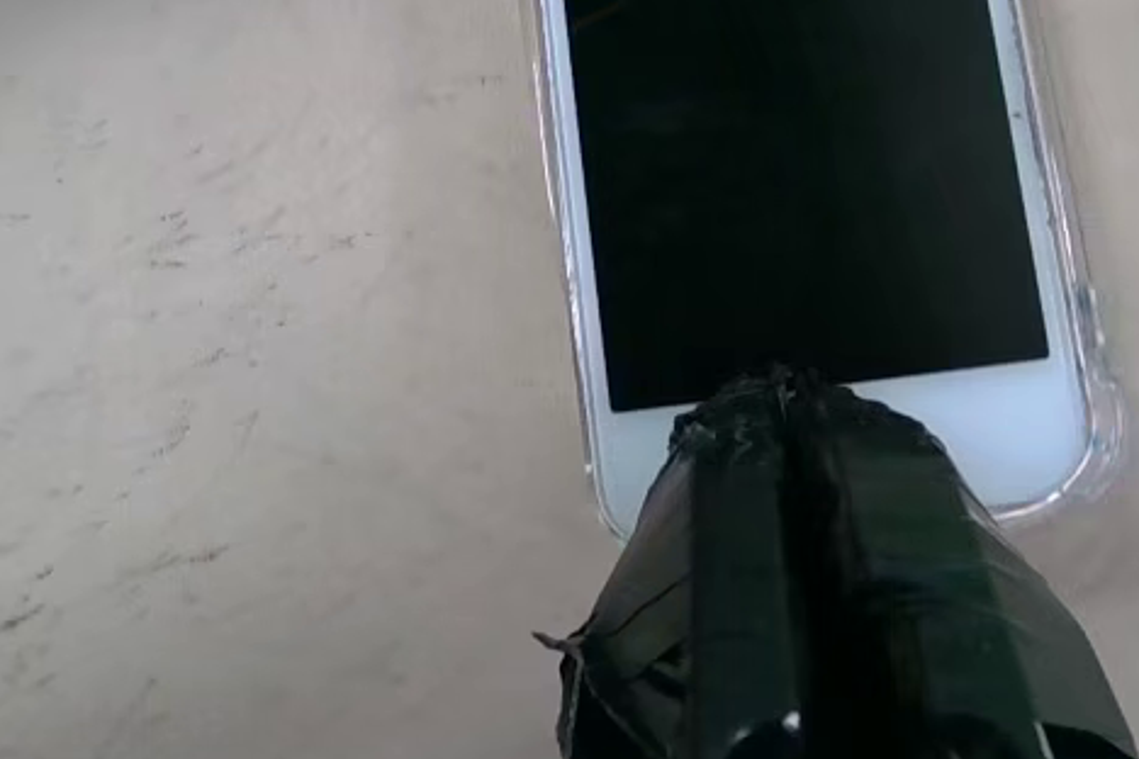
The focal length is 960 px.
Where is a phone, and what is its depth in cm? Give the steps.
Location: (806, 176)
Edge pixels: (550, 169), (1037, 101)
Size in the image = √((1037 - 550)² + (169 - 101)²) = 492 px
Actual size ≈ 5.9 cm
Depth = focal length · actual size / size in the image = 960 · 5.9 / 492 = 11.5 cm
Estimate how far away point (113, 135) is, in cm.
12.4
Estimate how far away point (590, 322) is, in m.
0.111
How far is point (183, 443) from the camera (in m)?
0.116
